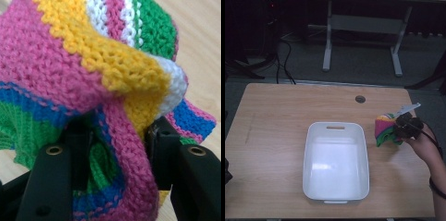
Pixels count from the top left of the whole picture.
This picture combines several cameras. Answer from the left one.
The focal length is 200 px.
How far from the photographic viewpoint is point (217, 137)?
251 mm

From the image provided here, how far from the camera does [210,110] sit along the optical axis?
0.259 meters

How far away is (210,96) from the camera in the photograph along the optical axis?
0.265 metres

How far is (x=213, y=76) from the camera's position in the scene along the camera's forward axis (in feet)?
0.903

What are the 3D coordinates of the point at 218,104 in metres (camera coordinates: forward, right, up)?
(0.265, 0.136, 0.008)

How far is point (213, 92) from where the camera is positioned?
10.55 inches

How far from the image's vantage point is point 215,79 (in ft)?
0.901

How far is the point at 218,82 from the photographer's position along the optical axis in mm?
275

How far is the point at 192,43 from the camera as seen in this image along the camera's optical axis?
28.1 cm

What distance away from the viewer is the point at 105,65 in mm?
62
